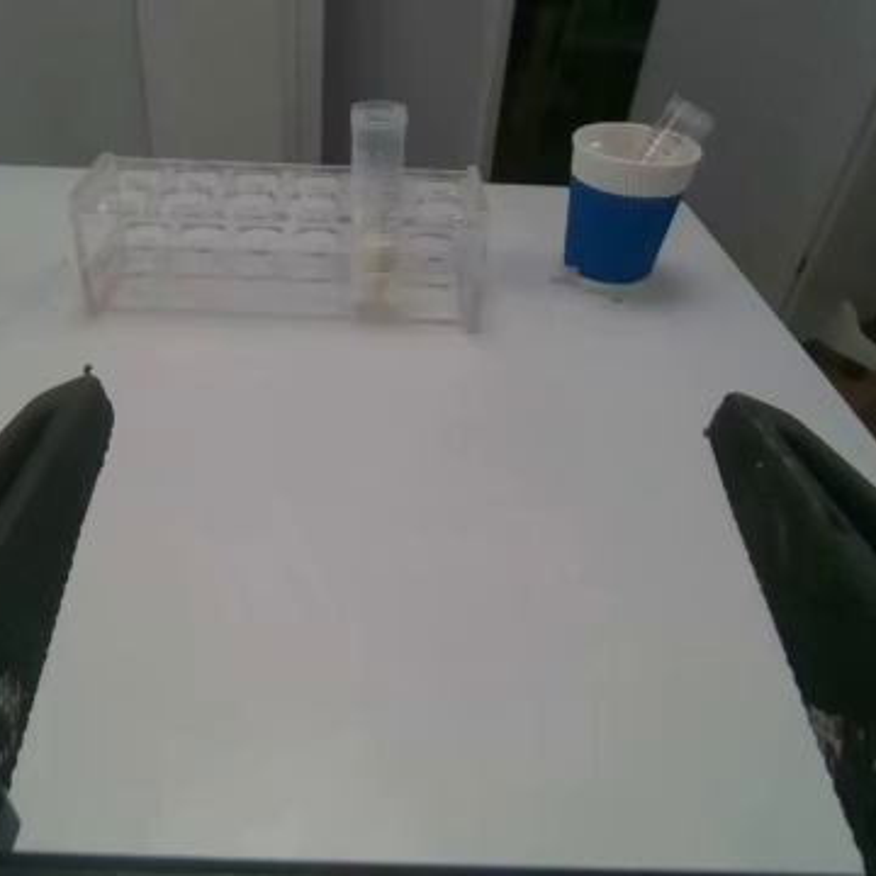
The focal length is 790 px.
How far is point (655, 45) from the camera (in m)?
1.392
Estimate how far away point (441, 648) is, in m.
0.302
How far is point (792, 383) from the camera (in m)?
0.444
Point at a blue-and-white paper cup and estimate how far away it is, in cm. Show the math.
Location: (624, 195)
Opposite edges: (627, 282), (638, 124)
Span in pixels = sqrt((638 - 627)^2 + (282 - 124)^2) = 158 px
True span ≈ 10.3 cm
Depth = focal length * true span / span in pixels = 790 * 10.3 / 158 = 51.5 cm
